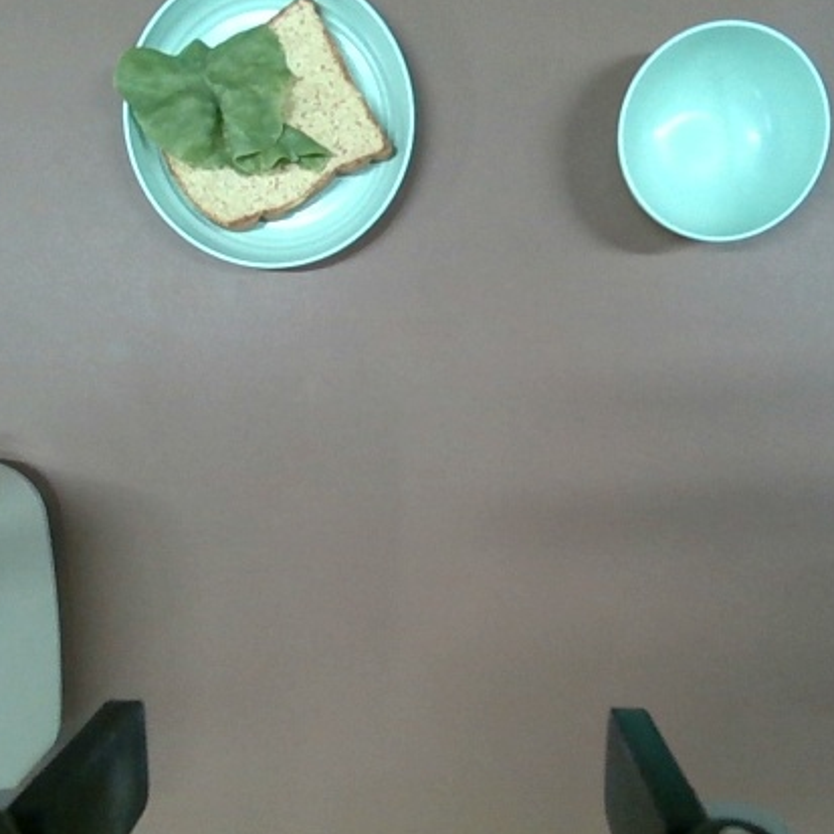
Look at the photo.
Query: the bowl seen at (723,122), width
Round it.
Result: 13 cm.
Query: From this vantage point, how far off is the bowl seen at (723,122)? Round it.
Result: 54 cm.
